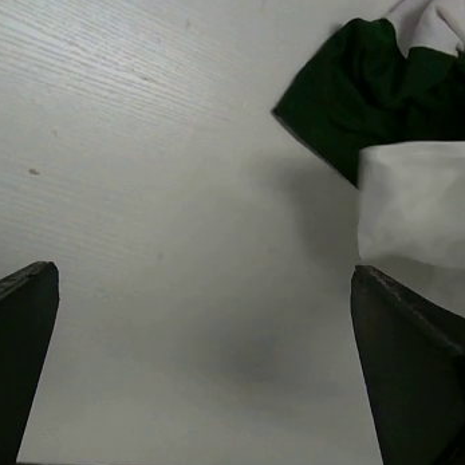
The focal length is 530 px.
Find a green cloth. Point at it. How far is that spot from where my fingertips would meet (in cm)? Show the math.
Where the fingertips would meet: at (201, 276), depth ≈ 14.9 cm
Green cloth: at (359, 97), depth ≈ 43.4 cm
Ahead = object depth - fingertip depth = 43.4 - 14.9 = 28.5 cm
Right of the fingertips ≈ 12.1 cm
Down from the fingertips ≈ -11.6 cm
Total distance = √(ahead² + right² + down²) = √(28.5² + 12.1² + (-11.6)²) = 33.1 cm
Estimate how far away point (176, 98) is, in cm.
38.7
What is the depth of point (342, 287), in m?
0.483
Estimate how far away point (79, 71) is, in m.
0.356
